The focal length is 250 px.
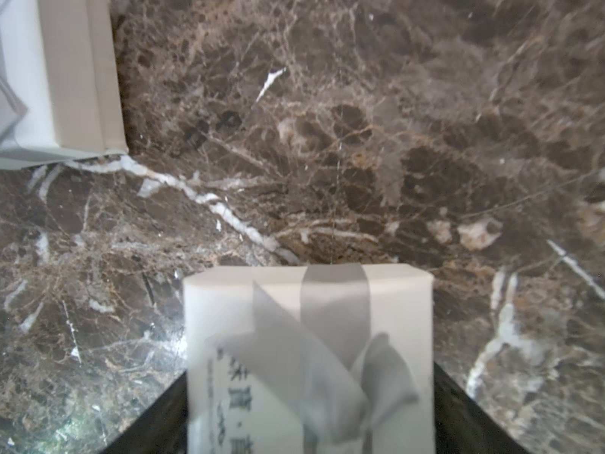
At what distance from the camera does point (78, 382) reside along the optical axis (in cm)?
15.0

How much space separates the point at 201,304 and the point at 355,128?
89 millimetres

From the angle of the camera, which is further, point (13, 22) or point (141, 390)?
point (141, 390)

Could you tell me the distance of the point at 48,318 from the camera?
151 mm

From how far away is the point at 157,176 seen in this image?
5.15 inches

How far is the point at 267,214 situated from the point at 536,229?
0.114 m

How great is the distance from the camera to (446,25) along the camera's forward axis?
0.331 feet

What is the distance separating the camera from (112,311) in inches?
5.59

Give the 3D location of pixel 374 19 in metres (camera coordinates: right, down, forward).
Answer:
(0.031, -0.082, 0.106)

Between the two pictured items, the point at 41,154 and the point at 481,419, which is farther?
the point at 41,154

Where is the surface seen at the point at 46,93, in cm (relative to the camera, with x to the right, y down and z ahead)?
(-9.5, -4.6, 9.7)

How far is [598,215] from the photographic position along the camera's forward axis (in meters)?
0.096

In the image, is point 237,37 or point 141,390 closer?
point 237,37

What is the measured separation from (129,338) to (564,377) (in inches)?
8.16

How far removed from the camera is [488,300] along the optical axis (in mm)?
106

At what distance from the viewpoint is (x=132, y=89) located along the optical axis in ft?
0.427

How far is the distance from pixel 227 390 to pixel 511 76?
144mm

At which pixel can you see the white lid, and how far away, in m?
(224, 393), 0.068 m
